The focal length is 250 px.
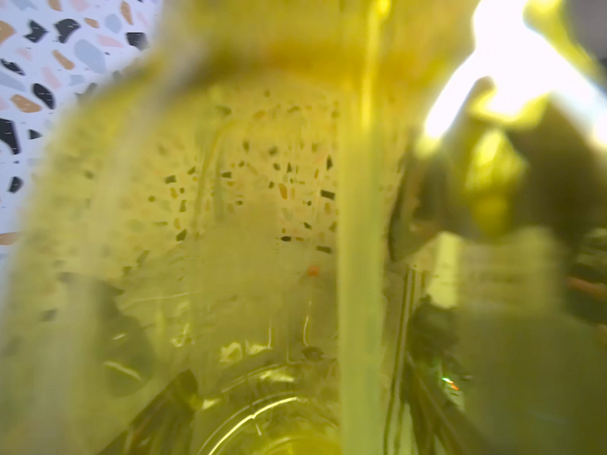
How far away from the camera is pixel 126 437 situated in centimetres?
6.0

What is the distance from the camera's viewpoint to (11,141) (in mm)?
478

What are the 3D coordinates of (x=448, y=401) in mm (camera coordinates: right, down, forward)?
(43, 48, 72)

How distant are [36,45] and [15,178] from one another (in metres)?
0.232

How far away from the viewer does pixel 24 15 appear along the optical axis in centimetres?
46.6

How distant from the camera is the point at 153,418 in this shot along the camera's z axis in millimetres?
68

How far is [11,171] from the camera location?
48.4 centimetres

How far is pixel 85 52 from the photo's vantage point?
0.547 m

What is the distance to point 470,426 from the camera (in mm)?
64

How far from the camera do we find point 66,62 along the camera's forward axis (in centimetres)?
52.4

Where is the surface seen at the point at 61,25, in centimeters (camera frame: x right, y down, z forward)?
(-46.2, -36.2, 50.8)

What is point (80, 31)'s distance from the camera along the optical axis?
0.533 meters

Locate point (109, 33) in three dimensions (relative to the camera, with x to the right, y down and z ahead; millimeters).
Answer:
(-421, -395, 576)
